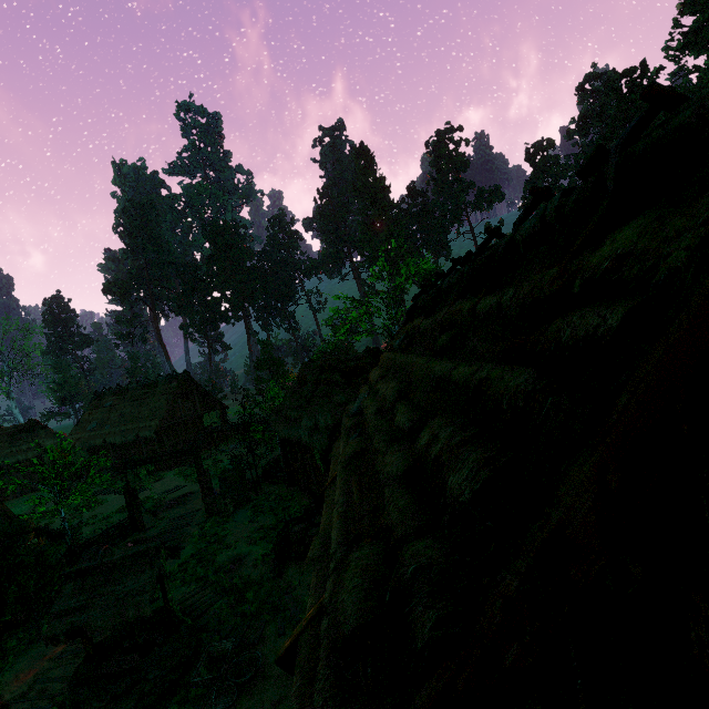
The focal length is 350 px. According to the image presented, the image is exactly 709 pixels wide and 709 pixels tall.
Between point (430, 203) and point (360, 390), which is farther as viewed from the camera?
point (430, 203)

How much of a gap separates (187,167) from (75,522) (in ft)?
253

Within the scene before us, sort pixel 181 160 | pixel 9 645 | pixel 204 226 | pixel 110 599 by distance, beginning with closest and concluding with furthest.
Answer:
1. pixel 110 599
2. pixel 9 645
3. pixel 204 226
4. pixel 181 160

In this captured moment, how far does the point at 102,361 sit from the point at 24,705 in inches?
3146

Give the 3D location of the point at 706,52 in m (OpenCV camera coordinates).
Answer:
(31.94, -27.41, 32.19)

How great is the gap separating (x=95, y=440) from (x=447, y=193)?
177 ft

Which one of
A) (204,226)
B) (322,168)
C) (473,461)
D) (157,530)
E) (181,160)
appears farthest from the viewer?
(181,160)

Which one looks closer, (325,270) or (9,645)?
(9,645)

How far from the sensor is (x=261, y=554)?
41.9 feet

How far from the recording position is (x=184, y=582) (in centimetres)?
1205

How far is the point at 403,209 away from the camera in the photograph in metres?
58.3

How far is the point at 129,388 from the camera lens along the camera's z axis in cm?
3534

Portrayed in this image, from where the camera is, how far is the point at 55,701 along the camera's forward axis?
839 centimetres

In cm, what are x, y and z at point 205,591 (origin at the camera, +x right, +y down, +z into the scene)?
(-478, 759, 1138)

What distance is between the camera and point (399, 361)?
8.58 metres

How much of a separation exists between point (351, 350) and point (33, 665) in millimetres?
41103

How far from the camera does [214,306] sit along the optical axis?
61312 millimetres

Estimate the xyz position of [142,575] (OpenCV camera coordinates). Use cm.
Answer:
(-481, 501, 803)

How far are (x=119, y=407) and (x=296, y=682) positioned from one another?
37613mm

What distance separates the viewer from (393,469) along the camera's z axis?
4.27 metres

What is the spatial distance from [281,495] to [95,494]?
731 inches

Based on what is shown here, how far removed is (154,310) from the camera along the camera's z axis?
59875mm
